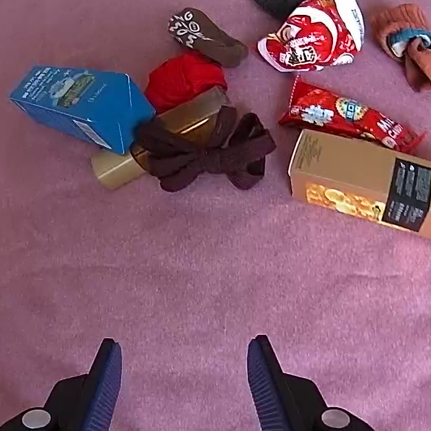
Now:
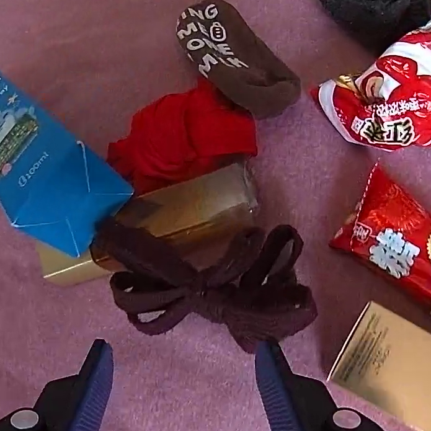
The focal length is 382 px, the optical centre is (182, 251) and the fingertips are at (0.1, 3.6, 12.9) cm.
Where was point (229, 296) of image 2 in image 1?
[222, 149]
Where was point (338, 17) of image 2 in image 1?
[268, 9]
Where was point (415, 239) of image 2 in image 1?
[329, 106]
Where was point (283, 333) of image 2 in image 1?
[257, 157]
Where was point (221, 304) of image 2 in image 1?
[218, 150]
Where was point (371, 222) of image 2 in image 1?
[300, 104]
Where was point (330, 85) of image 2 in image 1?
[263, 40]
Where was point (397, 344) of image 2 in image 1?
[325, 144]
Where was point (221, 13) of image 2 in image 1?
[195, 16]
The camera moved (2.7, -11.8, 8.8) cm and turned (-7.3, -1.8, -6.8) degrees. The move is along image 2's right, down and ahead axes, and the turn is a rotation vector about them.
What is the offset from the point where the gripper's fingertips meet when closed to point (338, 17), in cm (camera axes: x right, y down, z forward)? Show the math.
Match in image 1: (268, 9)
Lens distortion: too large to triangulate
Depth by eye ≈ 17.9 cm
Right of the camera ≈ 9.1 cm
Down from the camera ≈ -13.7 cm
Offset = (right, down, depth) - fingertips = (9.1, -13.7, 17.9) - (0.1, 3.6, 12.9) = (9.0, -17.3, 5.0) cm
Between the fingers? no
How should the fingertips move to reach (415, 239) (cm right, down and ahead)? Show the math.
Match in image 1: (329, 106)
Lens distortion: too large to triangulate
Depth by eye ≈ 14.4 cm
Right of the camera ≈ 10.2 cm
Down from the camera ≈ -0.5 cm
Offset = (right, down, depth) - fingertips = (10.2, -0.5, 14.4) - (0.1, 3.6, 12.9) = (10.1, -4.1, 1.5) cm
Between the fingers? no
